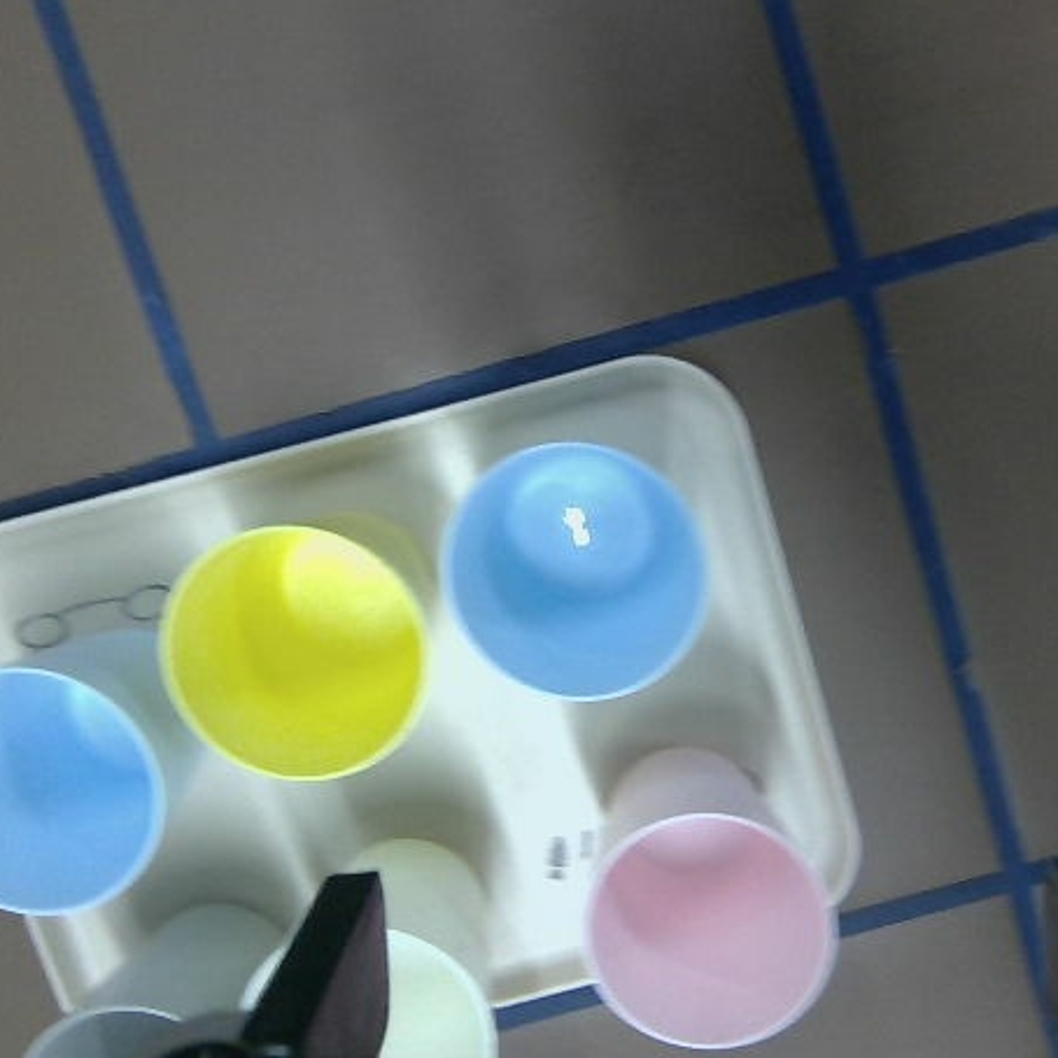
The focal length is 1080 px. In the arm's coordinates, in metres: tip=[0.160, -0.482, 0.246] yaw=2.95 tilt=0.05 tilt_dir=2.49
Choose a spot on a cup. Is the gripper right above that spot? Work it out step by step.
Cup: at (714, 935)
Spot straight below the gripper: (637, 598)
Offset right in the image: about 0.021 m
Offset up in the image: about -0.108 m
Image right, in the arm's axes = (cos(yaw), sin(yaw)) = (cos(2.95), sin(2.95)) = (-0.982, 0.190)
Image up, in the arm's axes = (-sin(yaw), cos(yaw)) = (-0.190, -0.982)
Move = offset right * image right + offset up * image up = 0.021 * (-0.982, 0.190) + (-0.108) * (-0.190, -0.982) = (0.000, 0.110) m
Target = tip + move = (0.160, -0.482) + (0.000, 0.110) = (0.160, -0.372) m
Distance to move = sqrt(0.000^2 + 0.110^2) = 0.110 m
Lined up (within 0.02 m)? 0.110 >= 0.02, so no
